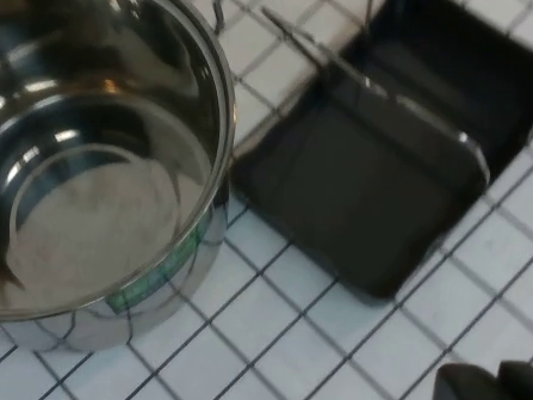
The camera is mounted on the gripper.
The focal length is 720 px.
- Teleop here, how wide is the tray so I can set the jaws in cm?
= 15.2
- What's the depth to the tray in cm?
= 51.3
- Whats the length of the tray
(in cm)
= 21.7
